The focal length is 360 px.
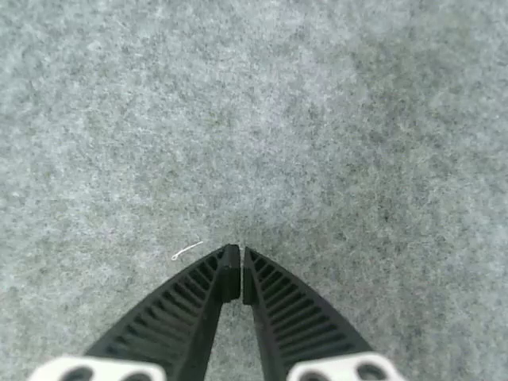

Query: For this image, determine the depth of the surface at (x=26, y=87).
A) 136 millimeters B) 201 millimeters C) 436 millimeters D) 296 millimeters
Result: A) 136 millimeters
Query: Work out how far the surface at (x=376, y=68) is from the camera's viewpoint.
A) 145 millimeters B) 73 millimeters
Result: A) 145 millimeters
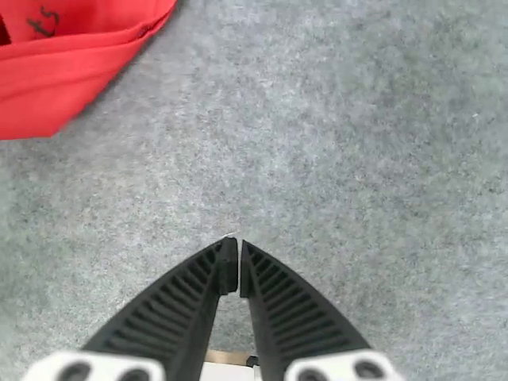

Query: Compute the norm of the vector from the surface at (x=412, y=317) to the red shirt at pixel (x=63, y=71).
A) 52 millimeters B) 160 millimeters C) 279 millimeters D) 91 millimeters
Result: C) 279 millimeters
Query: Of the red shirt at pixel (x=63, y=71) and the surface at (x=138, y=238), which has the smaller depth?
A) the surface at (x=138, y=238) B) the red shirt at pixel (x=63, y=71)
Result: B) the red shirt at pixel (x=63, y=71)
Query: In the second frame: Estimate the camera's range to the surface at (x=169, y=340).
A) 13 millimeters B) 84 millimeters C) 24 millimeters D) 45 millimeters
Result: B) 84 millimeters
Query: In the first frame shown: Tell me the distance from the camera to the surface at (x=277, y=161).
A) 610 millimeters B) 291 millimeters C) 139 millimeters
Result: C) 139 millimeters
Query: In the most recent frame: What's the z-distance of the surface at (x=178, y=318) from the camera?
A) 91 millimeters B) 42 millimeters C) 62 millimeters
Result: A) 91 millimeters
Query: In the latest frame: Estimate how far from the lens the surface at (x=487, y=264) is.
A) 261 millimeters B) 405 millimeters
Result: A) 261 millimeters
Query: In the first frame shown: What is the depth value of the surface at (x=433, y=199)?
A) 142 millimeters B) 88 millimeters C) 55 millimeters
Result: A) 142 millimeters
